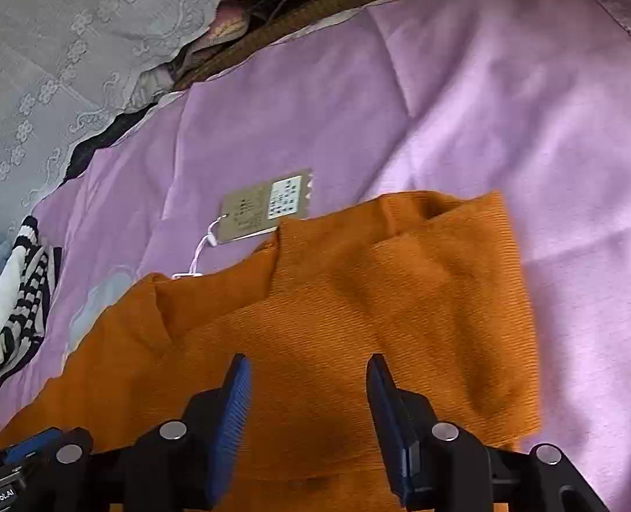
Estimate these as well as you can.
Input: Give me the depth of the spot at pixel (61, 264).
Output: 45.6 cm
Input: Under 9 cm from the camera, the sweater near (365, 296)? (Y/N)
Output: N
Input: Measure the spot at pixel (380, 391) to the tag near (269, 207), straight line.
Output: 19.6 cm
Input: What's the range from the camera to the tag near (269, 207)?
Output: 27.0 cm
